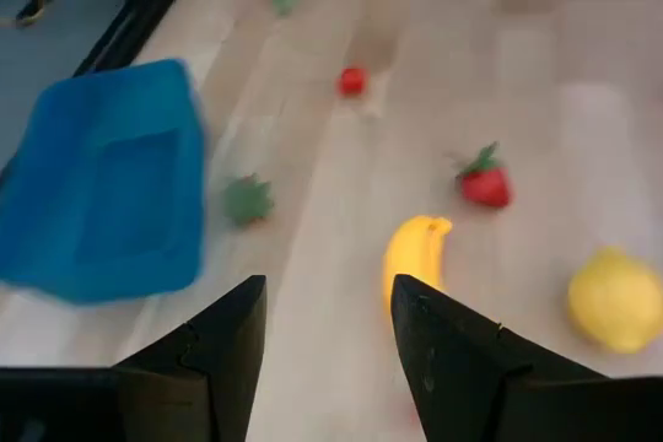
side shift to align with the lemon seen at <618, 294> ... 15.6 cm right
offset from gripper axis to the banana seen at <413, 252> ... 6.0 cm right, 4.2 cm down
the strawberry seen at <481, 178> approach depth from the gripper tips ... 16.8 cm
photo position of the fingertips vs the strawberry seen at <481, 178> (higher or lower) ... lower
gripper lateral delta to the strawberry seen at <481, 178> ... 11.6 cm right
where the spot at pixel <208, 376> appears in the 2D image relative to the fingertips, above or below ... below
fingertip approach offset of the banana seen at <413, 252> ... 12.3 cm
